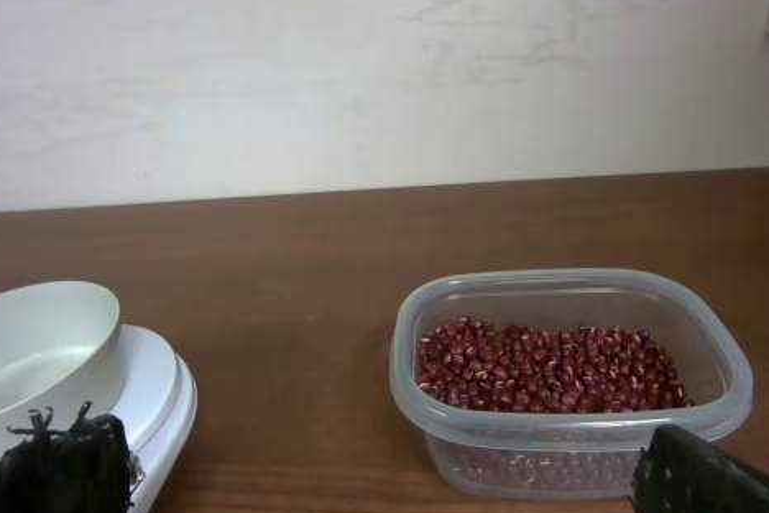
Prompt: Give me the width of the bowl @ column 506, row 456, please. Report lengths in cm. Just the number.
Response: 15.7

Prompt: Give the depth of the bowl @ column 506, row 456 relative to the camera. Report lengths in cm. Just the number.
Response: 23.9

